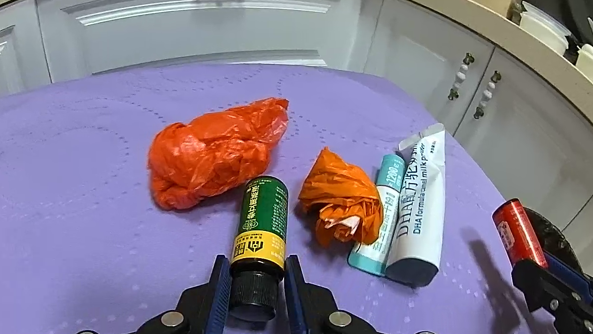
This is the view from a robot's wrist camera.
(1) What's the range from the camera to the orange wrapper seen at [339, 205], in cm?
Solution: 14.1 centimetres
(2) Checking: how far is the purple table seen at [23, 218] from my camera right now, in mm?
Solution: 141 millimetres
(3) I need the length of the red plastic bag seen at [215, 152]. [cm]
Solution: 8.2 centimetres
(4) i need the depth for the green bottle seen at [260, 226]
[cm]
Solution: 12.4 centimetres
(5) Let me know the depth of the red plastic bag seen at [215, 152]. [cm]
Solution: 14.4 centimetres
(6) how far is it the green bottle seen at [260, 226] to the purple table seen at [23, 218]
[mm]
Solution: 154 millimetres
